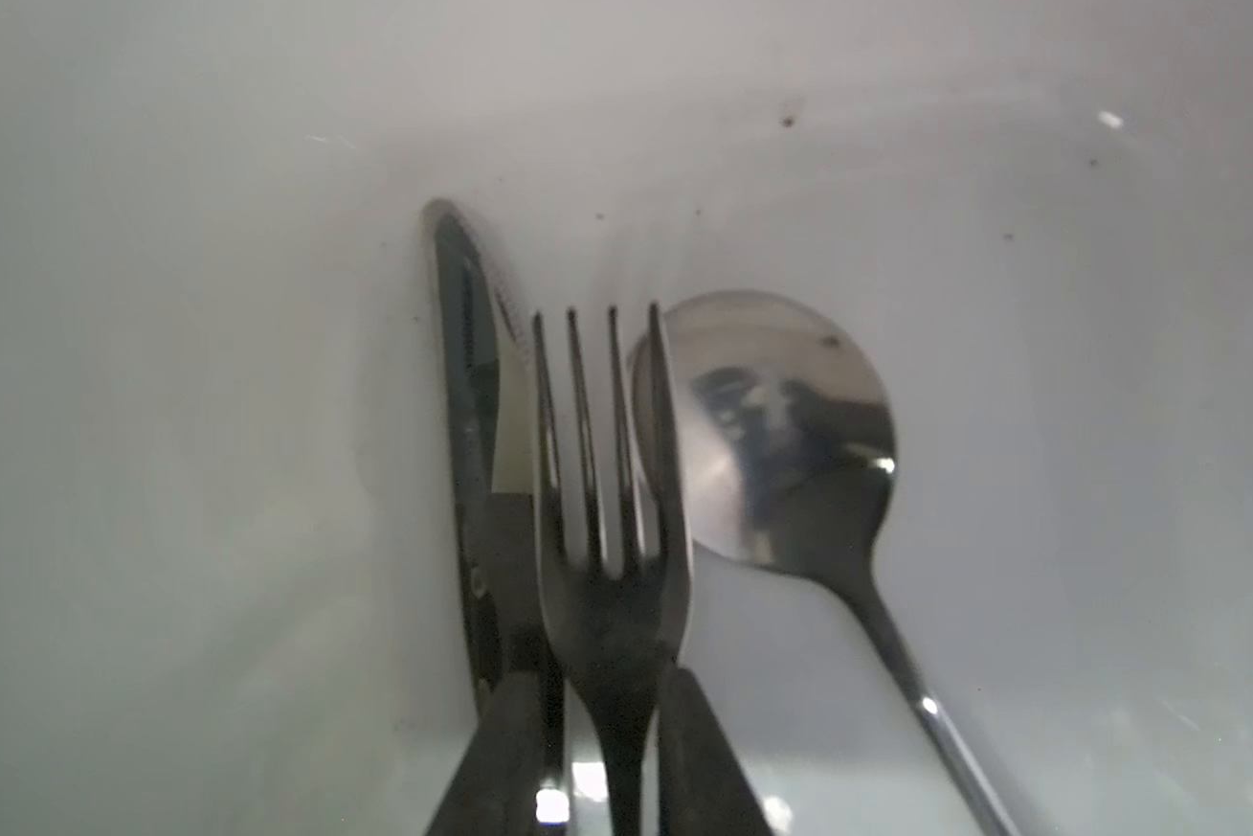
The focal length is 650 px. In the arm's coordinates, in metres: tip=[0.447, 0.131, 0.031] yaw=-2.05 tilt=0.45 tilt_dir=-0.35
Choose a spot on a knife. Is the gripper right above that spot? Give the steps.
Knife: pixel (468, 377)
Where the gripper would land: (583, 706)
Offset right in the picture: about -0.018 m
Offset up in the picture: about 0.045 m
Picture right, in the arm's axes = (cos(yaw), sin(yaw)) = (cos(-2.05), sin(-2.05)) = (-0.461, -0.887)
Picture up, in the arm's axes = (-sin(yaw), cos(yaw)) = (0.887, -0.461)
Move = offset right * picture right + offset up * picture up = -0.018 * (-0.461, -0.887) + 0.045 * (0.887, -0.461) = (0.048, -0.005) m
New position = tip + move = (0.447, 0.131) + (0.048, -0.005) = (0.495, 0.126) m
Distance to move = sqrt(0.048^2 + (-0.005)^2) = 0.048 m
Lined up (within 0.02 m)? 0.048 >= 0.02, so no
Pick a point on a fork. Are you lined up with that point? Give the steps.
Fork: pixel (617, 617)
Where the gripper would land: (583, 706)
Offset right in the picture: about 0.005 m
Offset up in the picture: about 0.014 m
Picture right, in the arm's axes = (cos(yaw), sin(yaw)) = (cos(-2.05), sin(-2.05)) = (-0.461, -0.887)
Picture up, in the arm's axes = (-sin(yaw), cos(yaw)) = (0.887, -0.461)
Move = offset right * picture right + offset up * picture up = 0.005 * (-0.461, -0.887) + 0.014 * (0.887, -0.461) = (0.010, -0.011) m
New position = tip + move = (0.447, 0.131) + (0.010, -0.011) = (0.457, 0.120) m
Distance to move = sqrt(0.010^2 + (-0.011)^2) = 0.015 m
Lined up (within 0.02 m)? 0.015 < 0.02, so yes
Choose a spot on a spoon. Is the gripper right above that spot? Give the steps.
Spoon: pixel (767, 418)
Where the gripper would land: (583, 706)
Offset right in the picture: about 0.028 m
Offset up in the picture: about 0.038 m
Picture right, in the arm's axes = (cos(yaw), sin(yaw)) = (cos(-2.05), sin(-2.05)) = (-0.461, -0.887)
Picture up, in the arm's axes = (-sin(yaw), cos(yaw)) = (0.887, -0.461)
Move = offset right * picture right + offset up * picture up = 0.028 * (-0.461, -0.887) + 0.038 * (0.887, -0.461) = (0.021, -0.042) m
New position = tip + move = (0.447, 0.131) + (0.021, -0.042) = (0.468, 0.089) m
Distance to move = sqrt(0.021^2 + (-0.042)^2) = 0.047 m
Lined up (within 0.02 m)? 0.047 >= 0.02, so no
